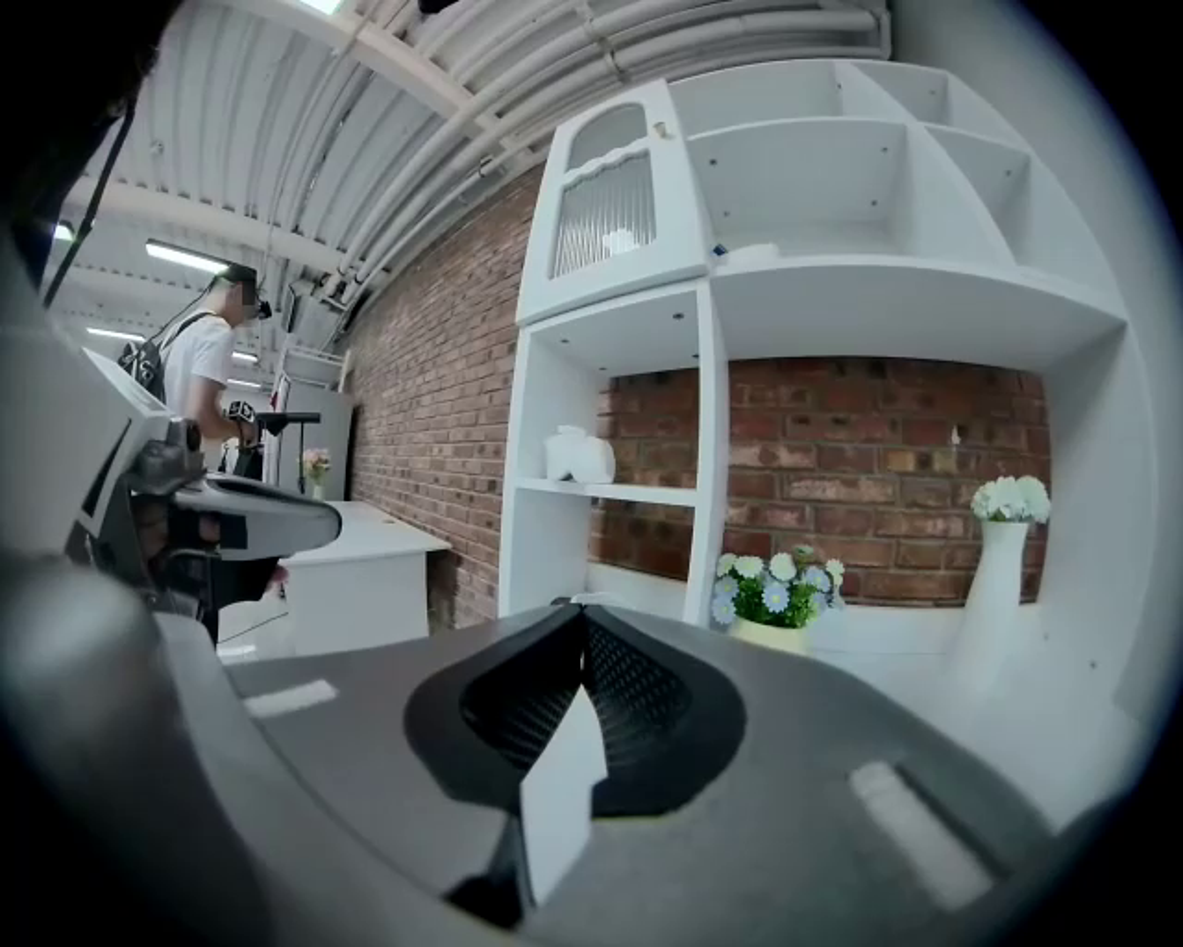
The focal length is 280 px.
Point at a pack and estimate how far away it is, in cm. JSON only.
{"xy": [579, 455], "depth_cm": 33.0}
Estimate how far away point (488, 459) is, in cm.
89.1
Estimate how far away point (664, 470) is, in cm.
59.5
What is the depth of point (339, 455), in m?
1.619
